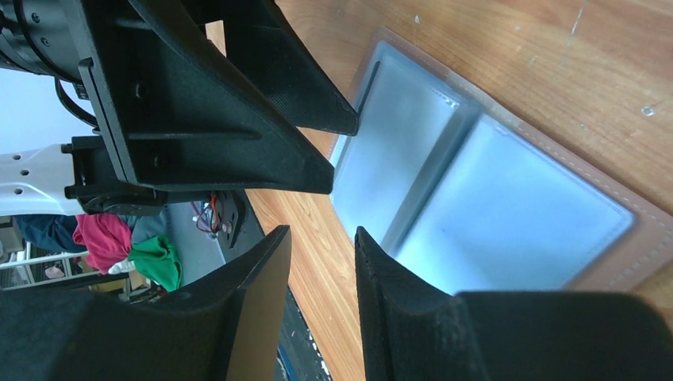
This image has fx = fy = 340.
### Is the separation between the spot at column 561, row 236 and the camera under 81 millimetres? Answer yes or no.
no

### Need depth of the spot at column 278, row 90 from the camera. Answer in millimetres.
187 millimetres

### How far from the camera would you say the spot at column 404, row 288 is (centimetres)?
7.9 centimetres

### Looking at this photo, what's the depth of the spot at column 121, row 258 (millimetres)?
763 millimetres

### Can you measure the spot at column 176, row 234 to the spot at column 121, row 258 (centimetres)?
16.9 centimetres

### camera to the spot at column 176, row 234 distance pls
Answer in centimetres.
71.2 centimetres

